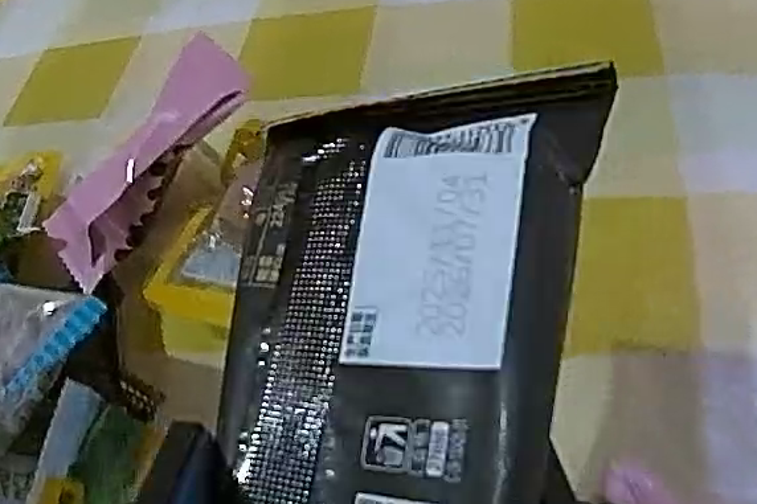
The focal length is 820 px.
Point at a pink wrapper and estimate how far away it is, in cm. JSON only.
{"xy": [105, 208], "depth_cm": 24.7}
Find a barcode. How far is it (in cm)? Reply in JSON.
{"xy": [494, 136], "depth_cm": 11.3}
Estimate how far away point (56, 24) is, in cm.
39.6
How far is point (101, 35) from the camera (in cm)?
37.8
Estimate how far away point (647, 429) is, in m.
0.199
